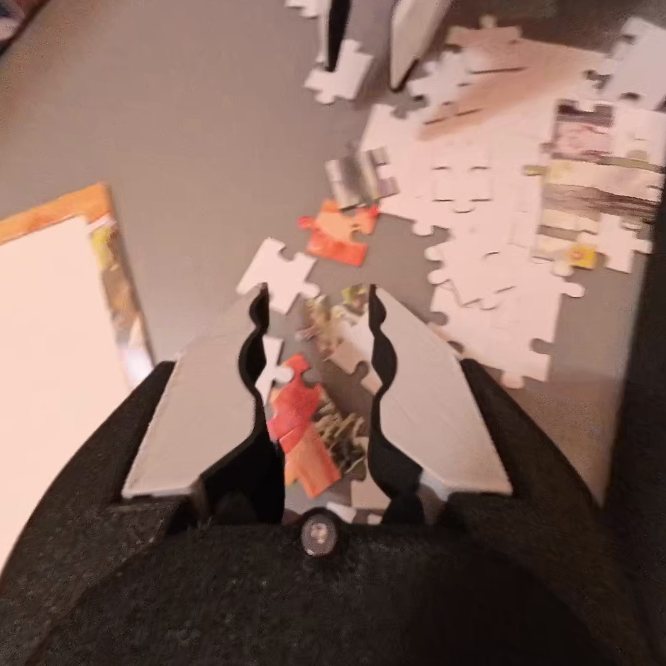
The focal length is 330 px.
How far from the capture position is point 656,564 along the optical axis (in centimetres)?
14.3

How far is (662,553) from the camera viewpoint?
143 mm

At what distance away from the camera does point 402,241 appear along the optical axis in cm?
18.5

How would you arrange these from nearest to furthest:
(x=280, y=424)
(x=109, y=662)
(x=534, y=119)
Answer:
1. (x=109, y=662)
2. (x=280, y=424)
3. (x=534, y=119)

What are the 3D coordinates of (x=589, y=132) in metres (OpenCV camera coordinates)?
(0.147, -0.115, 0.192)

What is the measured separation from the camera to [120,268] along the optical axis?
0.602 ft

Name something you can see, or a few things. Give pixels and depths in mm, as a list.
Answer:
- blank white puzzle tray [15, 352]: 176 mm
- matte grey table [184, 104]: 201 mm

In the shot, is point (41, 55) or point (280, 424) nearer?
point (280, 424)

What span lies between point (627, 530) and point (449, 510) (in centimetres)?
14.4

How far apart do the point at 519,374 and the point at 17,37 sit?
383 mm

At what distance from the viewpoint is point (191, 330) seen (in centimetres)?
17.7

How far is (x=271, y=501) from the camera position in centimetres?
16.3

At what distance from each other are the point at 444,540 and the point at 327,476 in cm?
11.9

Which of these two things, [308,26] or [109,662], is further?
[308,26]

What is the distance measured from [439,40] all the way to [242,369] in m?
0.244

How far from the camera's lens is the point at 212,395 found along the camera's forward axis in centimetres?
8.1

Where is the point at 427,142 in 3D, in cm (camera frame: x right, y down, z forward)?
(5.5, -11.2, 19.3)

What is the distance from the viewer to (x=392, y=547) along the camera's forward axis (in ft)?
0.170
